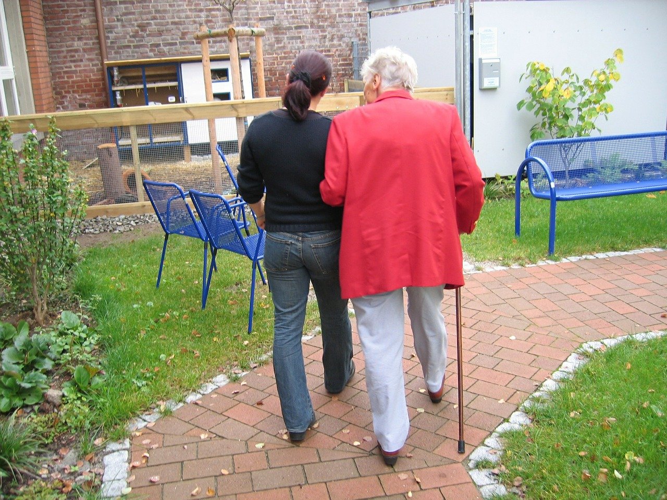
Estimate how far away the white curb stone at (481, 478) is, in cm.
286.3
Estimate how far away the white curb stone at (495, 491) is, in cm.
276.8
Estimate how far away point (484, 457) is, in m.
3.00
